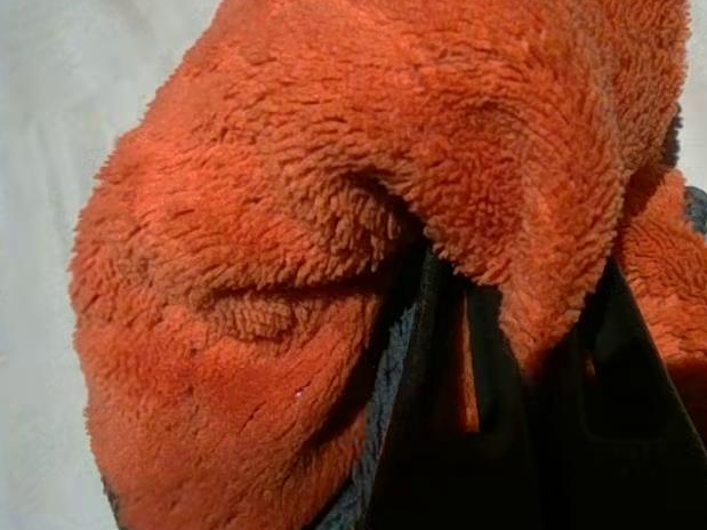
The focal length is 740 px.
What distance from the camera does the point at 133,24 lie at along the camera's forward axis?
0.173 meters

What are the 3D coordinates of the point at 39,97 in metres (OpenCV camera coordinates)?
(-0.069, -0.038, 0.175)

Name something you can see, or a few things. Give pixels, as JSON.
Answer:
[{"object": "orange fluffy cloth", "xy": [402, 163]}]

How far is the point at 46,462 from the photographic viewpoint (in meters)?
0.153

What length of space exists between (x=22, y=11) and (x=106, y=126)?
4.0 cm

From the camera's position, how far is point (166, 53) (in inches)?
6.68

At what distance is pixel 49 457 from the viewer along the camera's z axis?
0.501ft

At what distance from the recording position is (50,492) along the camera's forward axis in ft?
0.494

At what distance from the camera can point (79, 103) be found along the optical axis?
171 mm

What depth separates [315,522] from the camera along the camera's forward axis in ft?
0.404

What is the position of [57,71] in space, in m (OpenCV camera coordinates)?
(-0.065, -0.044, 0.175)

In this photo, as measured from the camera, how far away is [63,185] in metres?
0.167
